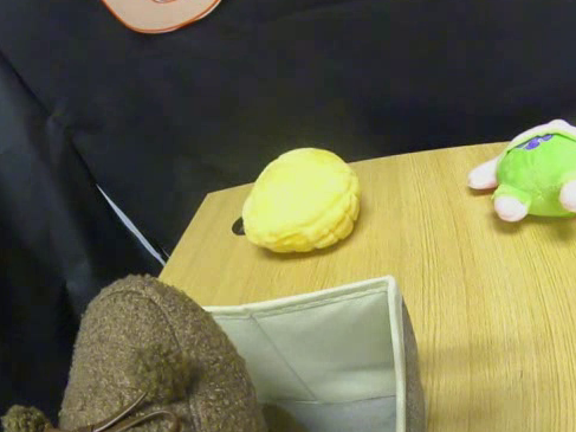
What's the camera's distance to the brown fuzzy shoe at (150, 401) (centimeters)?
About 10.5 cm
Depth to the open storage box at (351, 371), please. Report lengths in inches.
About 10.3 in
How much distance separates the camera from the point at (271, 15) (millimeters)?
About 650 mm
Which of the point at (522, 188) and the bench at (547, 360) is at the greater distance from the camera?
The point at (522, 188)
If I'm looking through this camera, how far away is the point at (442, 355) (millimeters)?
About 326 mm
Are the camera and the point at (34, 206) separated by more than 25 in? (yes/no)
Yes
